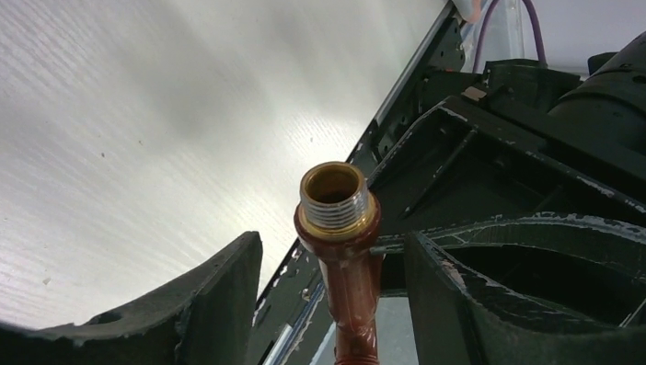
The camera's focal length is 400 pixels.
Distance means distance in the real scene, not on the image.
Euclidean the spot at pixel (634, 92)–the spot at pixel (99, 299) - 287 mm
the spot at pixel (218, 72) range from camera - 250 mm
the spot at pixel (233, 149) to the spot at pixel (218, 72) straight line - 52 mm
